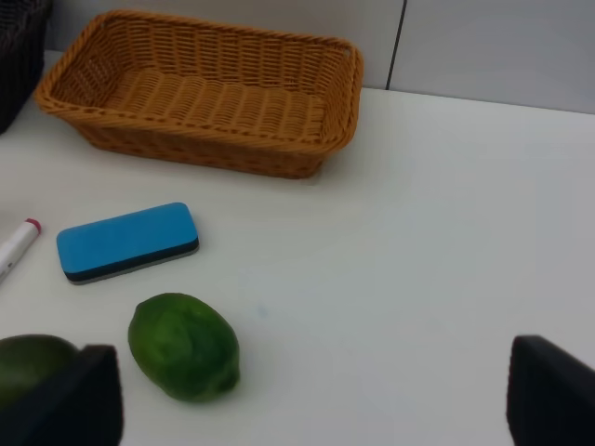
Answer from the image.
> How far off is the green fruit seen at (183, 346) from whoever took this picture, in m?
The camera is 0.356 m from the green fruit seen at (183, 346).
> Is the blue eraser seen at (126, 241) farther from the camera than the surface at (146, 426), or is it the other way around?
The blue eraser seen at (126, 241) is farther.
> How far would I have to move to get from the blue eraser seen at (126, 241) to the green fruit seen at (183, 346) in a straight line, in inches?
Roughly 5.5 in.
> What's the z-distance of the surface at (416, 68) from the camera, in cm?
Somewhere near 64.4 cm.
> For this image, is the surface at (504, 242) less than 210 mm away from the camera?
no
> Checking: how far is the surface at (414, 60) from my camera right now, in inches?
It's roughly 25.1 in from the lens.
